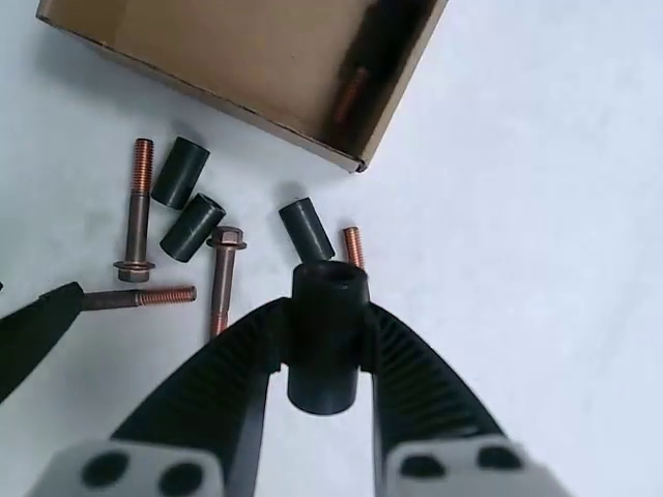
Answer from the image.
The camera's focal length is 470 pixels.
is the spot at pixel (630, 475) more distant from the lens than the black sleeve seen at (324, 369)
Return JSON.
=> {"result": true}
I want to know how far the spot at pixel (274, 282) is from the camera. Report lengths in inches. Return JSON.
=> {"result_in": 10.0}
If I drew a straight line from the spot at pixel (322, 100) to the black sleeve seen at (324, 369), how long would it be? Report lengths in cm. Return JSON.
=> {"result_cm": 15.3}
